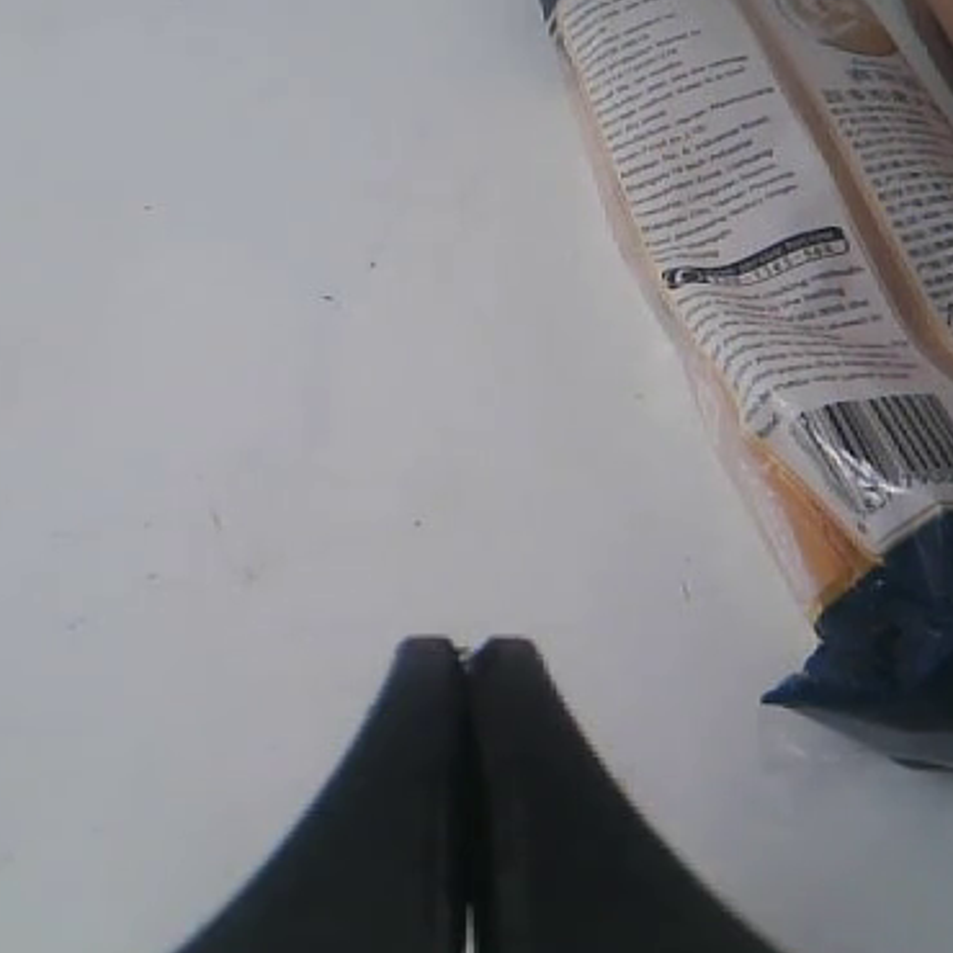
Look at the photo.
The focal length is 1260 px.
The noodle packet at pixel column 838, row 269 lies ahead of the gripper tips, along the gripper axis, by 0.154 metres.
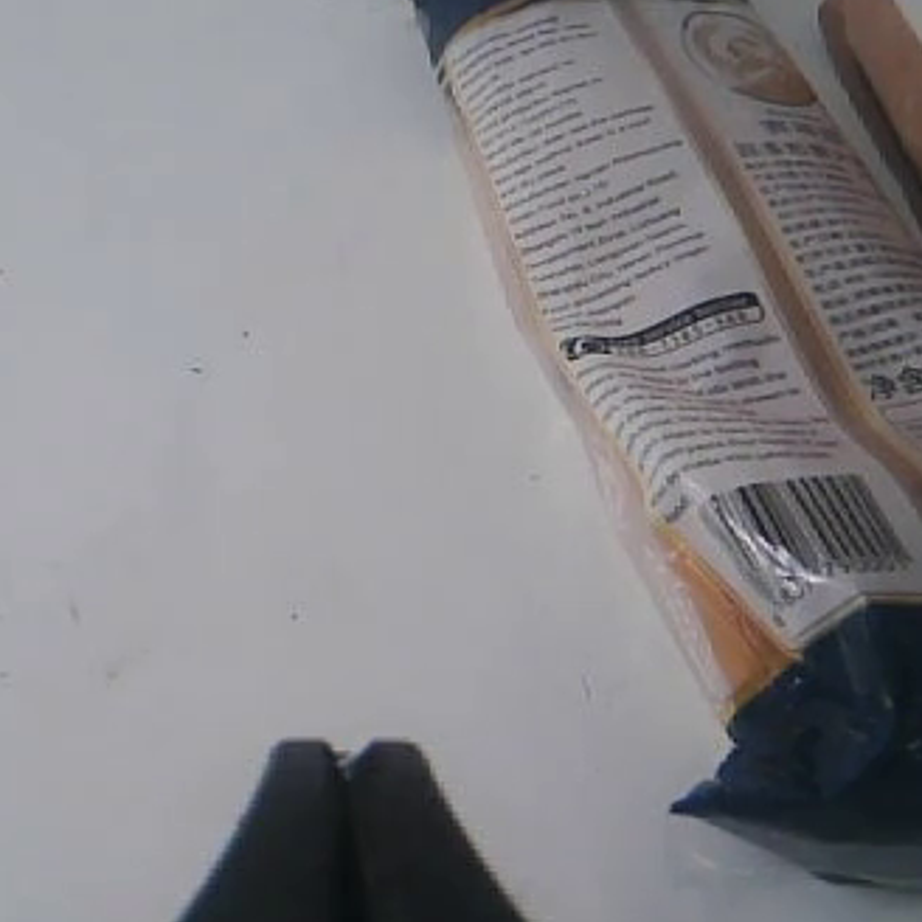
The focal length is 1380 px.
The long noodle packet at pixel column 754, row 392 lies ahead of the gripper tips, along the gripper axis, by 0.143 metres.
